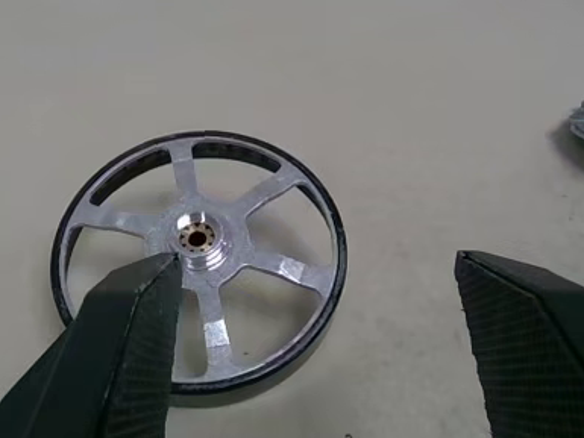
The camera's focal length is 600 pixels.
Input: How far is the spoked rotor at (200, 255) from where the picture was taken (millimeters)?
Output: The spoked rotor at (200, 255) sits about 152 millimeters away.
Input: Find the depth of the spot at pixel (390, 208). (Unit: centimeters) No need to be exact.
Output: 21 centimeters, roughly.
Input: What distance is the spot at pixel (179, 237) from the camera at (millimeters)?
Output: Depth: 156 millimeters.
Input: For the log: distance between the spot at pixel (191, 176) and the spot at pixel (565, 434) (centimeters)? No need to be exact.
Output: Close to 12 centimeters.
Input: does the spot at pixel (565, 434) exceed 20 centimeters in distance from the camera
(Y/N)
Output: N
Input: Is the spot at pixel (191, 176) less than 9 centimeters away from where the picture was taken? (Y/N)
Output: N
